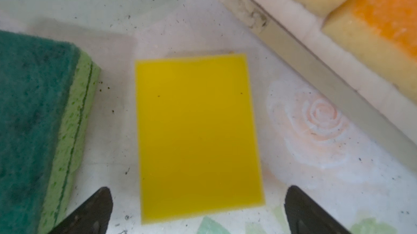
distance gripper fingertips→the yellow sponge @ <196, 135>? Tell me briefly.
Distance from the fingertips to the yellow sponge @ <196, 135>: 31 millimetres.
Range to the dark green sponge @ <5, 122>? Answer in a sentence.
The picture puts the dark green sponge @ <5, 122> at a depth of 85 millimetres.
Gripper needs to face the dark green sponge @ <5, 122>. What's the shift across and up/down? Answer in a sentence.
The horizontal and vertical correction to target the dark green sponge @ <5, 122> is 91 millimetres left and 39 millimetres up.
